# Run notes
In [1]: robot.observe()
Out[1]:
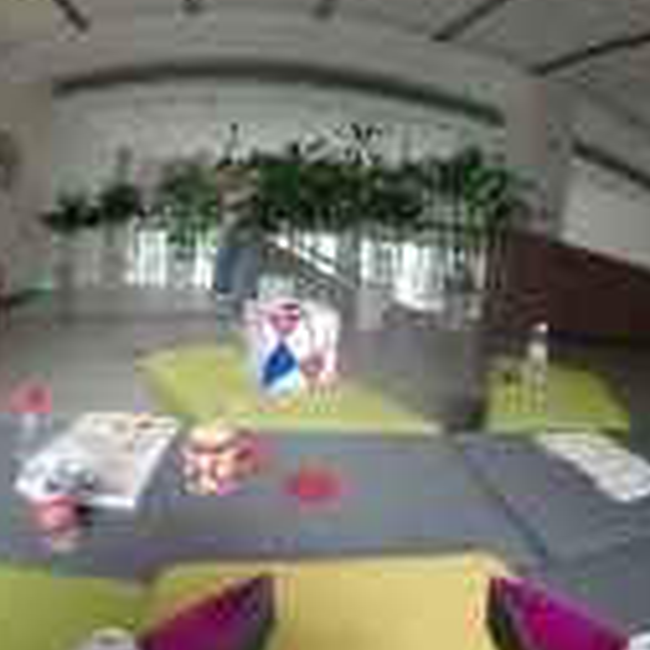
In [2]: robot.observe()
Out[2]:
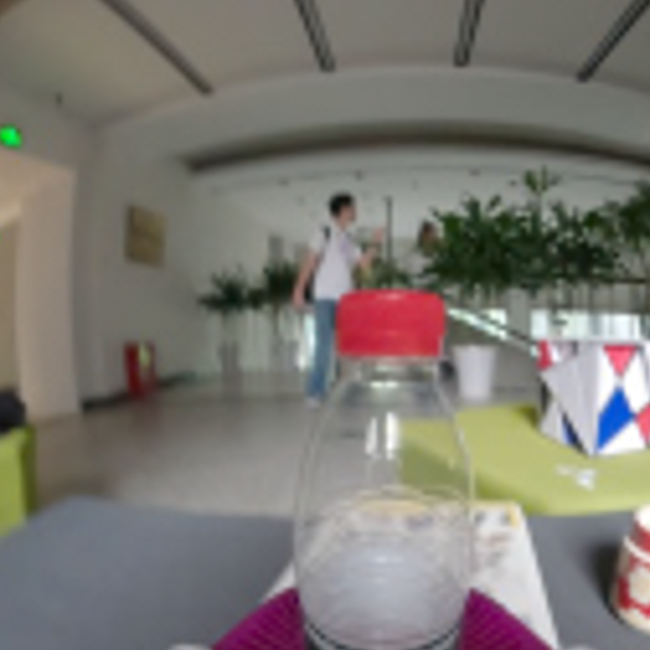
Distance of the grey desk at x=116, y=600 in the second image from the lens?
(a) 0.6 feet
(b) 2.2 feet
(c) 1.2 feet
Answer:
c
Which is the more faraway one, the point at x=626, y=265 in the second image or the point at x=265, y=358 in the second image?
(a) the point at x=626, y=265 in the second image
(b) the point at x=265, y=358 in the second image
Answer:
b
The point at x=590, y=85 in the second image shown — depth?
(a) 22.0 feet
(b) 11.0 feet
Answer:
b
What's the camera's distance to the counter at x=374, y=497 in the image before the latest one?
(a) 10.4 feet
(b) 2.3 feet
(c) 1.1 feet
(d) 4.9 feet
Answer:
b
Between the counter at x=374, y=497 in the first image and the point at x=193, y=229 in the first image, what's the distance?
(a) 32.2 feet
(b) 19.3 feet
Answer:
b
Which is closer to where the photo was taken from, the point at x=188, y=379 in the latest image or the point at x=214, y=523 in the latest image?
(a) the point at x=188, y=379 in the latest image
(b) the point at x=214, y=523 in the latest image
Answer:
b
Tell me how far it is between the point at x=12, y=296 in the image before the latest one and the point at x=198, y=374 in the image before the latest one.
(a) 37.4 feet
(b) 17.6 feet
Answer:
b
